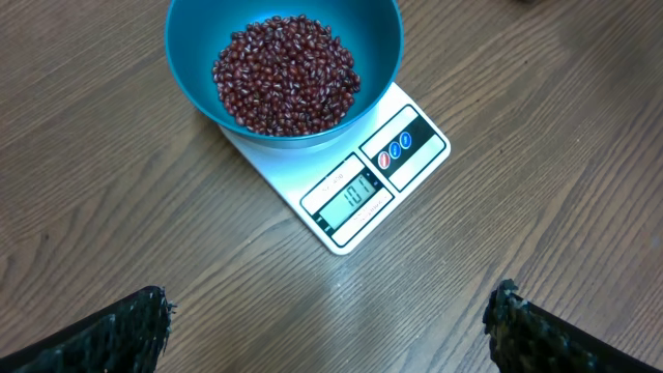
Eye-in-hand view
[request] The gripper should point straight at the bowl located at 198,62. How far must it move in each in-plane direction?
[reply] left: 10.6 centimetres and up: 4.5 centimetres
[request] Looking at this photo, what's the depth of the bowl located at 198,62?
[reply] roughly 26.4 centimetres
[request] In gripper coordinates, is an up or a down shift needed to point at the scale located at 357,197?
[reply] down
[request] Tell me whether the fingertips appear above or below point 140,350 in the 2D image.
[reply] above
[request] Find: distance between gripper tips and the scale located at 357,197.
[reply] roughly 20.4 centimetres
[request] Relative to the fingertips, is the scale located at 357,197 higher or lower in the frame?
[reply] higher
